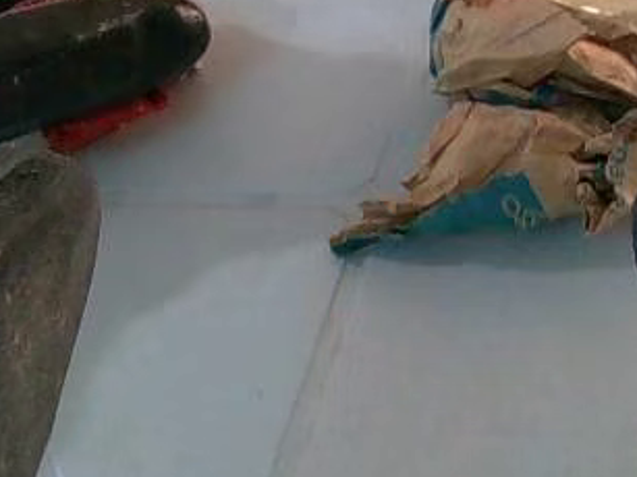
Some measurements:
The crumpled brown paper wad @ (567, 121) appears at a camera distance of 7 inches.
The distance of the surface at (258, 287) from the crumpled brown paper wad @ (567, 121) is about 3 inches.
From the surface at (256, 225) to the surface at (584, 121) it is 3 inches.
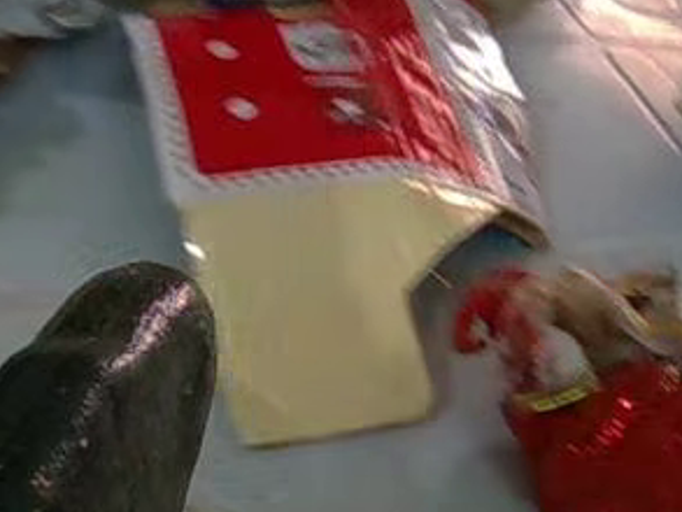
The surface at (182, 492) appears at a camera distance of 4 inches.
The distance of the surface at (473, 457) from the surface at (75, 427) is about 5 inches.
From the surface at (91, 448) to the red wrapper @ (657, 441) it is 5 inches.
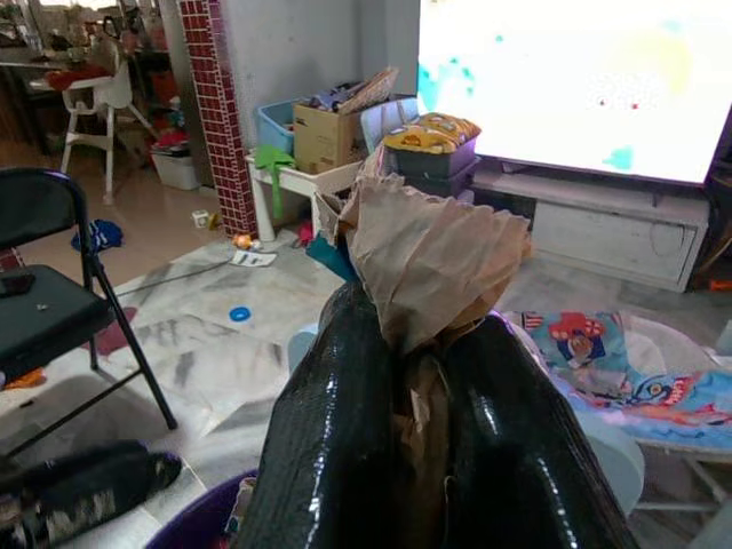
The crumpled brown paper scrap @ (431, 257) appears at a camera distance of 3 inches.
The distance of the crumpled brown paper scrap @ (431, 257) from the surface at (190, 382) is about 56 inches.
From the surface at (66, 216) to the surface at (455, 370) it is 44 inches.
